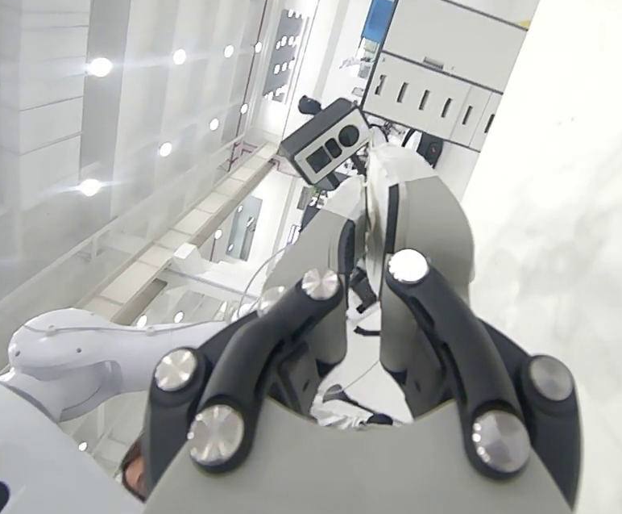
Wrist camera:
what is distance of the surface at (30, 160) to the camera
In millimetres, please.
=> 3259 mm
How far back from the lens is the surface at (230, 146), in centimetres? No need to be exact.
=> 600 cm
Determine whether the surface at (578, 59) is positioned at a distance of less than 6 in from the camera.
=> No
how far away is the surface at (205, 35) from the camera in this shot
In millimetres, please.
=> 4571 mm
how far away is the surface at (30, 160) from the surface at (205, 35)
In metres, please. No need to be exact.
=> 2.60 m
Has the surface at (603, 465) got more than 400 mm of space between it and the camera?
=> No
